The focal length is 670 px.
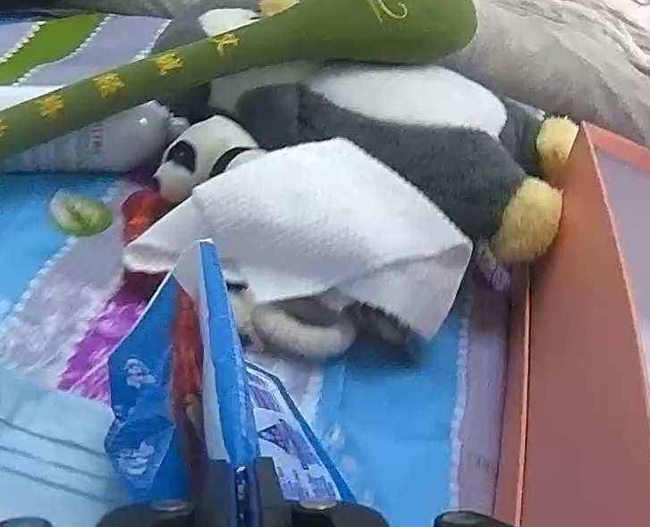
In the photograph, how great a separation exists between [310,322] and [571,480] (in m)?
0.162

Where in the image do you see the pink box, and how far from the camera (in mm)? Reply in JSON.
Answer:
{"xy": [580, 336], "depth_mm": 274}

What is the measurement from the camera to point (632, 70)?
66.2 cm

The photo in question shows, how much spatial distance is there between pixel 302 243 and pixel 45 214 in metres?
0.162

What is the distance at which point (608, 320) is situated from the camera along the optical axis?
24.7cm

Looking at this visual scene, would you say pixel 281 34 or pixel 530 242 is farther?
pixel 281 34

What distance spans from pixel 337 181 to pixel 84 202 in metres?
0.160

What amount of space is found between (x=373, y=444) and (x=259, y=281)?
0.101 metres

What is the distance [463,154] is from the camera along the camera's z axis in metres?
0.364

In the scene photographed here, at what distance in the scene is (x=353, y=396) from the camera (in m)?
0.323

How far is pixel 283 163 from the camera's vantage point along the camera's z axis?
0.350 metres

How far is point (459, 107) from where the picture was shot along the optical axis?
1.305 feet

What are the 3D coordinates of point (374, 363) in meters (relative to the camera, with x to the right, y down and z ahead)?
(0.027, 0.052, 0.351)

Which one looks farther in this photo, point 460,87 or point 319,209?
point 460,87

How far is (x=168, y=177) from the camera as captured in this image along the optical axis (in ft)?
1.242

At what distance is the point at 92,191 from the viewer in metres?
0.401

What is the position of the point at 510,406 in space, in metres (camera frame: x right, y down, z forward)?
(0.098, 0.073, 0.334)

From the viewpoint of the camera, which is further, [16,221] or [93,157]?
[93,157]
